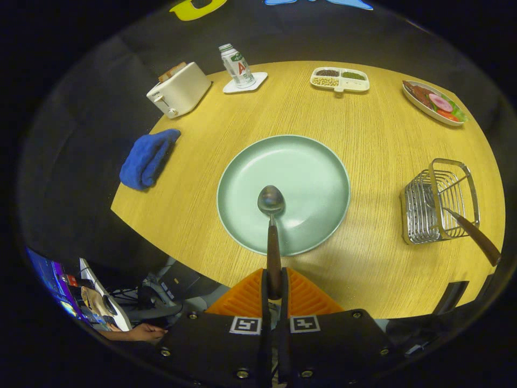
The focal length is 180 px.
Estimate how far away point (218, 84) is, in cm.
51.1
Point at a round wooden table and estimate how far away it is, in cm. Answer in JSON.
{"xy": [385, 134], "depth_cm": 25.9}
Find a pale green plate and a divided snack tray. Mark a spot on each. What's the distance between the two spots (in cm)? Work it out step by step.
Pale green plate: pixel (315, 161), depth ~ 26.5 cm
Divided snack tray: pixel (340, 79), depth ~ 33.3 cm
Difference in the image plane ~ 31.8 cm
Depth difference = 33.3 - 26.5 = 6.8 cm
Distance = sqrt(difference in the image plane**2 + depth difference**2) = sqrt(31.8**2 + 6.8**2) = 32.5 cm
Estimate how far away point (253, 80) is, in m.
0.418
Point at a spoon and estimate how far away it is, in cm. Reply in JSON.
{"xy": [271, 200], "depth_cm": 23.4}
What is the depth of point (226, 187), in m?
0.274
